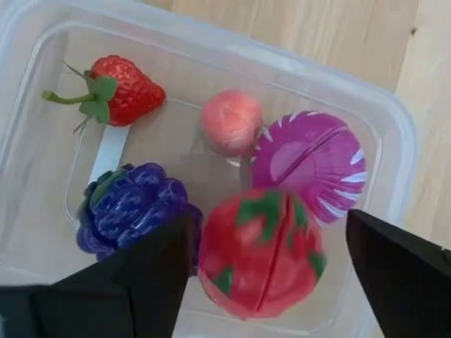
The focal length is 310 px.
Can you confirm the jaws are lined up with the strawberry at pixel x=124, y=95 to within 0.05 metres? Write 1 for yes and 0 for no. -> 0
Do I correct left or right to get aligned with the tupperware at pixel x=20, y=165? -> left
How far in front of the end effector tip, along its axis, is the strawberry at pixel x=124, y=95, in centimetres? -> around 4.2 centimetres
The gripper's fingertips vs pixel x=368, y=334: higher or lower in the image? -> higher
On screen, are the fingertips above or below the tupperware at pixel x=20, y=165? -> below
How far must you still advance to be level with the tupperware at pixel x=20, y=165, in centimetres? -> around 5.0 centimetres
